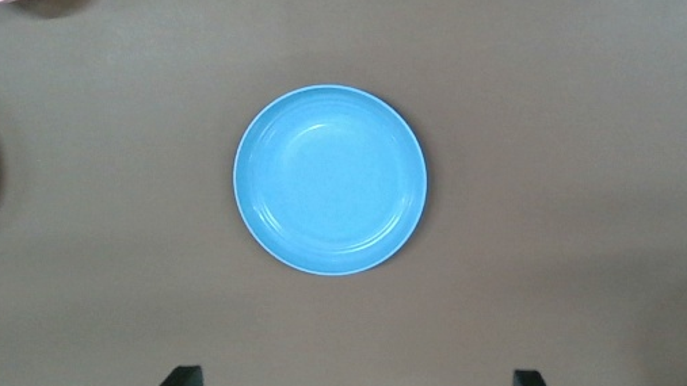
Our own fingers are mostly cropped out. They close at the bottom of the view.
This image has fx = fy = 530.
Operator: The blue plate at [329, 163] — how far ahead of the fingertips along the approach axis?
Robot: About 40.0 cm along the axis.
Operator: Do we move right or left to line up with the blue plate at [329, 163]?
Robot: Left, as far as I can tell.
